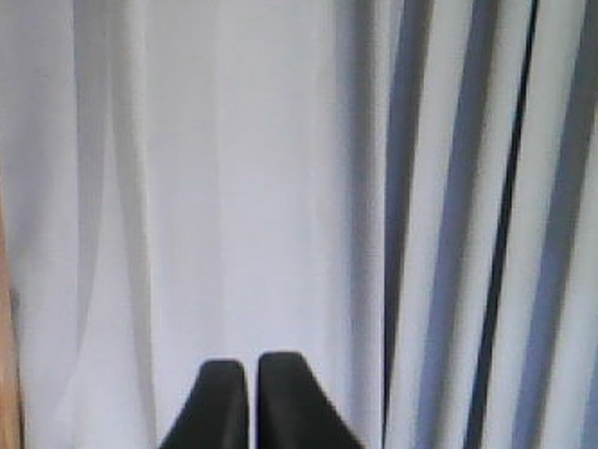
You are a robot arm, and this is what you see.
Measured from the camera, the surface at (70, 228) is 4 ft away.
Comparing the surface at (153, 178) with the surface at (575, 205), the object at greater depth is the surface at (575, 205).
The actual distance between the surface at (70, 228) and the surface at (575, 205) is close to 2 ft.
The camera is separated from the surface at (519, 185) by 4 ft.
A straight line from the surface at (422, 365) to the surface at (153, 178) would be 2 ft long.
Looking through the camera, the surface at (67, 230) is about 4 ft away.
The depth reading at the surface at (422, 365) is 4 ft.
